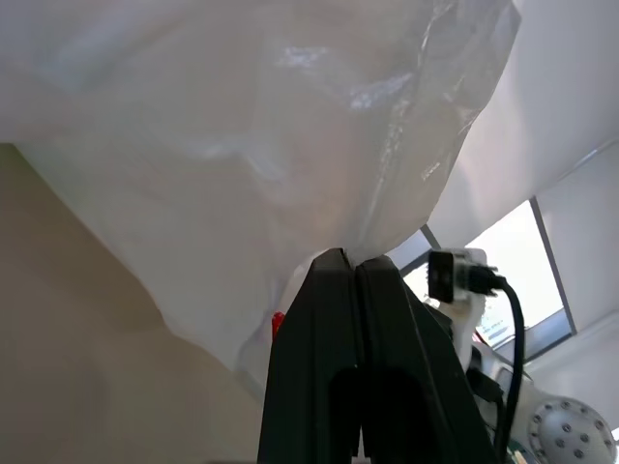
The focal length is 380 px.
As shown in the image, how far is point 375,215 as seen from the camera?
89mm

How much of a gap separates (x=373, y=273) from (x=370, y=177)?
0.03 metres

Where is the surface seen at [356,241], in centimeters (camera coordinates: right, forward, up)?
(1.1, 8.9, -0.2)

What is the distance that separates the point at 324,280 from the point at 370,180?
2.9cm

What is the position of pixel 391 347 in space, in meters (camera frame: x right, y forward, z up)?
(0.013, 0.062, -0.018)

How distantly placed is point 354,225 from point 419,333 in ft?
0.10

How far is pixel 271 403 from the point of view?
2.39 inches

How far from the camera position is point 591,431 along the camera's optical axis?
0.919ft

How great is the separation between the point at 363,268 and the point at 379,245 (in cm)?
1.2

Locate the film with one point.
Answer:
(291, 146)

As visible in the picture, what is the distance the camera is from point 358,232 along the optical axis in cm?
8.9

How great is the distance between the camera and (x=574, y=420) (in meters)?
0.28

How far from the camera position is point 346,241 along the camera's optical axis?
9.0 centimetres

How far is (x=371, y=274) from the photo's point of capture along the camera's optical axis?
0.08m

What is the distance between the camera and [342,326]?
2.61 inches
